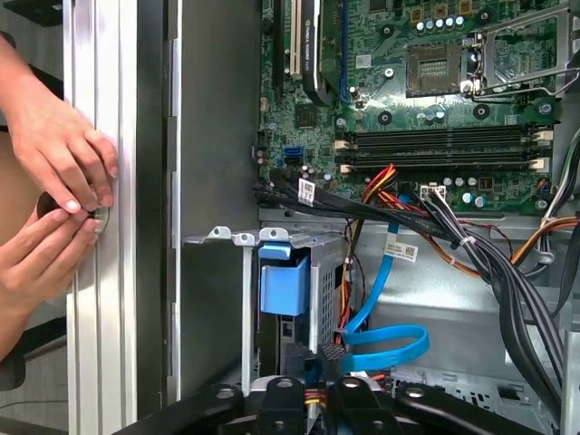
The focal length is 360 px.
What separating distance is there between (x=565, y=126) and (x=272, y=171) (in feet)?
0.748

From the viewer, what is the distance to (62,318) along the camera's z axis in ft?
2.854

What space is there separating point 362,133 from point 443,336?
0.192 m

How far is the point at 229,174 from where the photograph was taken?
0.301m

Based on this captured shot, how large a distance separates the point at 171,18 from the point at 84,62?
1.080 feet

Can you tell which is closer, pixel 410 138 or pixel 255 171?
pixel 410 138

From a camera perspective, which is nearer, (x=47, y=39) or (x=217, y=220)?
(x=217, y=220)

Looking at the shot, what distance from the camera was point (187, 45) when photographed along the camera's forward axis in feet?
0.723

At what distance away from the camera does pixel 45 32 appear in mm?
1665

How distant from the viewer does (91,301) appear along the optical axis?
0.465m

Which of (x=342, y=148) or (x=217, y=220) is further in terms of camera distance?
(x=342, y=148)

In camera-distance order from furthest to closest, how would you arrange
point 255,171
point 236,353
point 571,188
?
point 255,171
point 236,353
point 571,188

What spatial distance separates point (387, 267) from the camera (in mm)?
277

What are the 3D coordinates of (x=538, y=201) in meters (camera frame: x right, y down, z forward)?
(0.190, -0.015, 0.270)

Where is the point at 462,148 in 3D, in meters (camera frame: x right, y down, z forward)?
(0.140, -0.059, 0.286)

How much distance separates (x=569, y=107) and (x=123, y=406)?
0.559 metres

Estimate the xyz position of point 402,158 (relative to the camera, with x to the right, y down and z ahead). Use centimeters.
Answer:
(9.6, -5.3, 29.9)

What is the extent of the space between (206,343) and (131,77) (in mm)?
336

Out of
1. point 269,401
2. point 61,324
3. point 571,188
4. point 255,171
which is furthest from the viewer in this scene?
point 61,324

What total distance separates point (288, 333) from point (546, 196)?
21.7cm

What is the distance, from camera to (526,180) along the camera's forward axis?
275 mm

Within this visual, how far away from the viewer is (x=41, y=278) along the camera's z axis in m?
0.406

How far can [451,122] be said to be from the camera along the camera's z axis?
292mm
